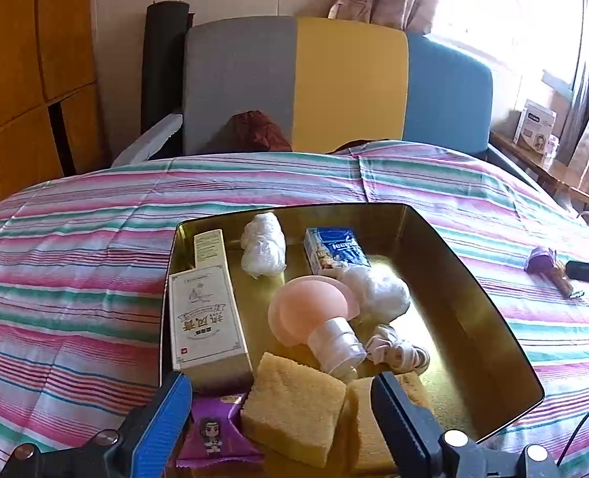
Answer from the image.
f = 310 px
the blue tissue pack at (336, 250) depth:
31.1 centimetres
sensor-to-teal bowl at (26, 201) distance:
not in this picture
gold tray visible:
YES
point (23, 268)-to-point (132, 138) depth gap:
95.4 centimetres
pink mushroom lamp pixel:
(313, 310)
